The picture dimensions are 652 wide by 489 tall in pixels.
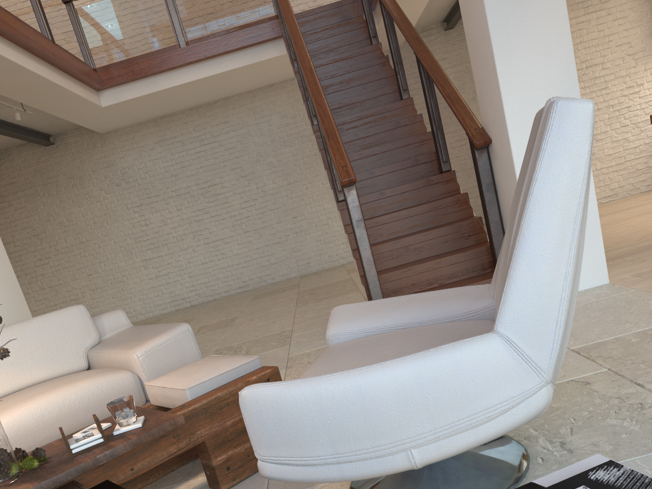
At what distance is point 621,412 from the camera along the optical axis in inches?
73.5

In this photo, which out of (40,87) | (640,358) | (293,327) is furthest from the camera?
(40,87)

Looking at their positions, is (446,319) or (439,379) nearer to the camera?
(439,379)

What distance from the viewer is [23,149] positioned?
9262mm

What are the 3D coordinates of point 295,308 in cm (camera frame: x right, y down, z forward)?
(-32, 67, 614)

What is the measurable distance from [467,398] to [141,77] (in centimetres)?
744

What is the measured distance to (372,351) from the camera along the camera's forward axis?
1.80 m

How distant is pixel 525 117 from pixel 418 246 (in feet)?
4.05

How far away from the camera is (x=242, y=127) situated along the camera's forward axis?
30.6 feet

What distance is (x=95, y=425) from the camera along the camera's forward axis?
1.96m

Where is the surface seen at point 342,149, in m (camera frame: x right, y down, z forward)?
(0.11, -0.63, 4.15)

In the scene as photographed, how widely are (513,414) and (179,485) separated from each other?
149 cm

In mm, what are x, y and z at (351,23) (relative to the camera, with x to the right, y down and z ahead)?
(303, -2589, 7572)

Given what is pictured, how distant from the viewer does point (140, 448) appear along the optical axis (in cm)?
188

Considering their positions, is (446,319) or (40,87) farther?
(40,87)

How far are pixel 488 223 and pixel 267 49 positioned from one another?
4837 mm

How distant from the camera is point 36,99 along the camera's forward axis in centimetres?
680

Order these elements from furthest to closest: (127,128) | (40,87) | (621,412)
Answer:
(127,128), (40,87), (621,412)

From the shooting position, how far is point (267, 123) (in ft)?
30.6

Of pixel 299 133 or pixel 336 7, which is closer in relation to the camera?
pixel 336 7

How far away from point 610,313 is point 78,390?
269 cm

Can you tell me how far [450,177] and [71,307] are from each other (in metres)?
3.07

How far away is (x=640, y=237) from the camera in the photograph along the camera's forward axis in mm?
4850
